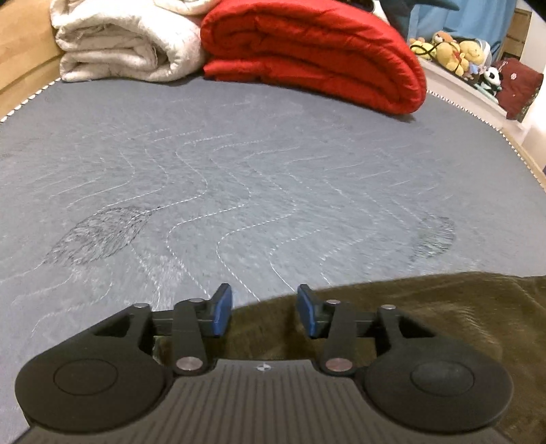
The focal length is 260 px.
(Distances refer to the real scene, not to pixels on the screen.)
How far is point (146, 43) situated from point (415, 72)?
0.709 meters

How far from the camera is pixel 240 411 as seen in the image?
0.141 ft

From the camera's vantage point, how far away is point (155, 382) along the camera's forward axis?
0.160ft

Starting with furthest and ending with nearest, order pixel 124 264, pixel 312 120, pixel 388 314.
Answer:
pixel 312 120 → pixel 124 264 → pixel 388 314

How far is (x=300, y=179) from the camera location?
1.166 feet

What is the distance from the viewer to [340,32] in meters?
0.426

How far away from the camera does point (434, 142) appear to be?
542mm

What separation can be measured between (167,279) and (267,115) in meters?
0.380

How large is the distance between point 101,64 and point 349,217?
2.735 ft

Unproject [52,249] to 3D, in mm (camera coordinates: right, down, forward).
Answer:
(-263, 25, 231)

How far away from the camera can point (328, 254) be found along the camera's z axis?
0.278m

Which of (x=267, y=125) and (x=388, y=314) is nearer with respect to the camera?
(x=388, y=314)

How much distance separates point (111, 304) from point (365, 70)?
682 mm

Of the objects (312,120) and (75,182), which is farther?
(312,120)

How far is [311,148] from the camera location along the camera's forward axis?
0.413m

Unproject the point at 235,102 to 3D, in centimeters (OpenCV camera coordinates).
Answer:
(-6.4, -27.7, 50.4)

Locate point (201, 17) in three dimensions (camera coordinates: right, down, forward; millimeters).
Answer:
(-167, -561, 480)

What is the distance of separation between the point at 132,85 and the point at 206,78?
215mm

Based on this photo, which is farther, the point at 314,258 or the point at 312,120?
the point at 312,120

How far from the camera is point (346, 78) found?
543 millimetres

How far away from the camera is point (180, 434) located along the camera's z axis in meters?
0.035

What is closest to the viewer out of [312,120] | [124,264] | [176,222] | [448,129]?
[124,264]

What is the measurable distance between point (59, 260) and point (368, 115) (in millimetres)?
689
